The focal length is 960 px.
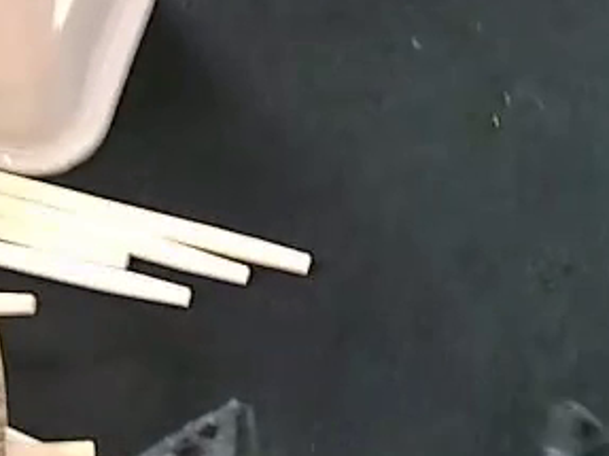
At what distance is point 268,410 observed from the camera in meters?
0.220

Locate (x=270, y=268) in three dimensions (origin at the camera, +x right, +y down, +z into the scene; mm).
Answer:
(-8, 10, 230)

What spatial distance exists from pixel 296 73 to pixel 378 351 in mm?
74

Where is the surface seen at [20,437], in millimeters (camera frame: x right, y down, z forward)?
(-62, 46, 208)

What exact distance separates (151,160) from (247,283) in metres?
0.039

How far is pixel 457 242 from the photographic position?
0.766ft

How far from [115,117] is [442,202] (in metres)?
0.083

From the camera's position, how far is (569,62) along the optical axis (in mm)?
250

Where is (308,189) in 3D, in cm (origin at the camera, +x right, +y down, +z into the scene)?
(0.1, -0.9, 23.7)

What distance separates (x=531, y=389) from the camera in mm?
223

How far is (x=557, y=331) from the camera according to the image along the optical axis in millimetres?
227

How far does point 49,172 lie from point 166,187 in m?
0.028

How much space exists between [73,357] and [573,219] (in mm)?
125

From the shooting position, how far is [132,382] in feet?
0.723

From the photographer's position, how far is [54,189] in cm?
22.7

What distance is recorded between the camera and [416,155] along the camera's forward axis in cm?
24.0

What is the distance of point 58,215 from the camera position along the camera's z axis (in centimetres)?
22.5

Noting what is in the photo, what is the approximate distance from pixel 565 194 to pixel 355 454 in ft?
0.272
